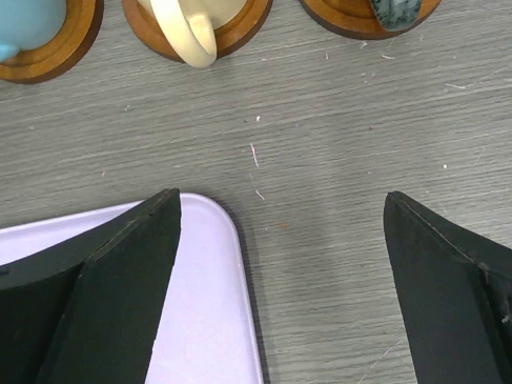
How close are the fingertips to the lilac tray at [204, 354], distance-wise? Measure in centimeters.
16
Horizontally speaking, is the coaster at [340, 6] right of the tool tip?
Yes.
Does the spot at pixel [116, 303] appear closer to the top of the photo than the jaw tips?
No.
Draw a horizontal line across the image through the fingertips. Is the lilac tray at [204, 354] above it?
No.
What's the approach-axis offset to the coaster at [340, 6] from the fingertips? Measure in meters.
0.17
